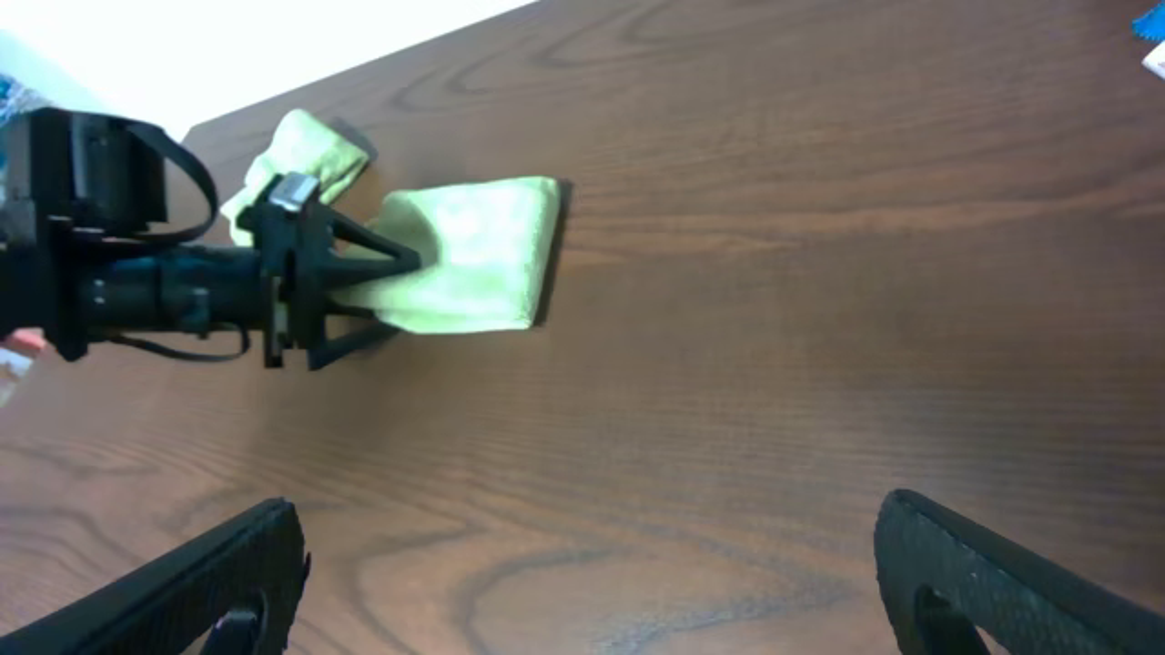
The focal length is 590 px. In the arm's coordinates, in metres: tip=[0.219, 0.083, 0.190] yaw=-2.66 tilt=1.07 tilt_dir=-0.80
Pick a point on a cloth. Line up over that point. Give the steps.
Cloth: pixel (476, 226)
Spot straight below the gripper: (797, 644)
Error right in the picture: about -0.168 m
Error up in the picture: about 0.268 m
Picture right, in the arm's axes = (cos(yaw), sin(yaw)) = (cos(-2.66), sin(-2.66)) = (-0.886, -0.463)
Picture up, in the arm's axes = (-sin(yaw), cos(yaw)) = (0.463, -0.886)
Move = error right * picture right + error up * picture up = -0.168 * (-0.886, -0.463) + 0.268 * (0.463, -0.886) = (0.273, -0.160) m
Target = tip + move = (0.219, 0.083) + (0.273, -0.160) = (0.492, -0.077) m
Length of the move = sqrt(0.273^2 + (-0.160)^2) = 0.316 m
Lined up to begin with (within 0.02 m)? 0.316 >= 0.02, so no
